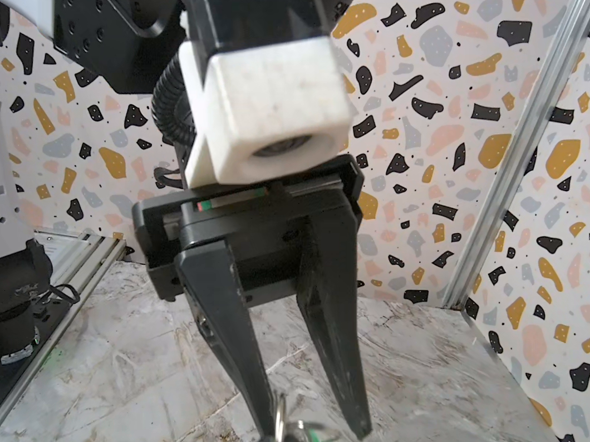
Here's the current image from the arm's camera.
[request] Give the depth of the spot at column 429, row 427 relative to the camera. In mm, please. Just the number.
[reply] 512
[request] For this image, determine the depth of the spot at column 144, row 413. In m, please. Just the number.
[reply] 0.433
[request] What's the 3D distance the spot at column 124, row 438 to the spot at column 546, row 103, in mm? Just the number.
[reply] 820
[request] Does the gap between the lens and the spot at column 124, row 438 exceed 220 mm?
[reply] Yes.
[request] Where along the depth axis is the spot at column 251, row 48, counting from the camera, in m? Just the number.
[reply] 0.083
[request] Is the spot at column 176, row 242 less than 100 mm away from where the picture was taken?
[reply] No.
